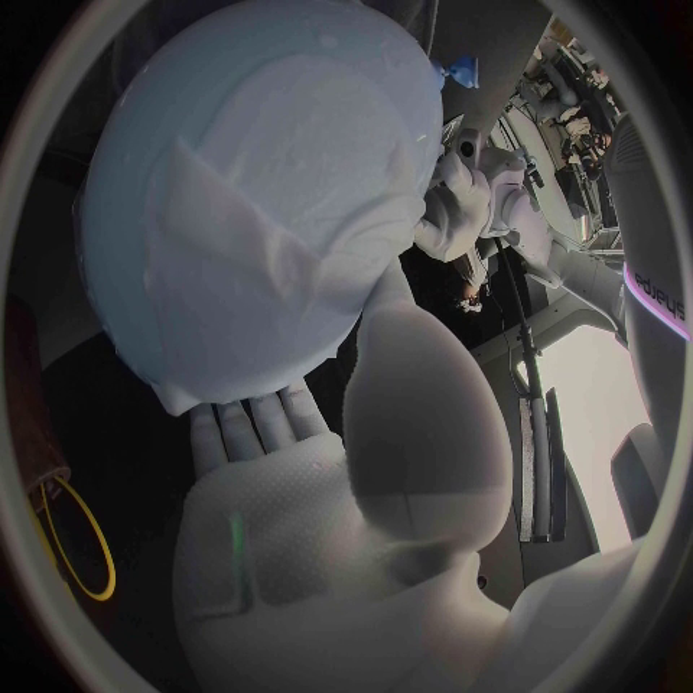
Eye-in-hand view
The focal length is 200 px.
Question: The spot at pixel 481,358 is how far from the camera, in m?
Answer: Approximately 2.09 metres

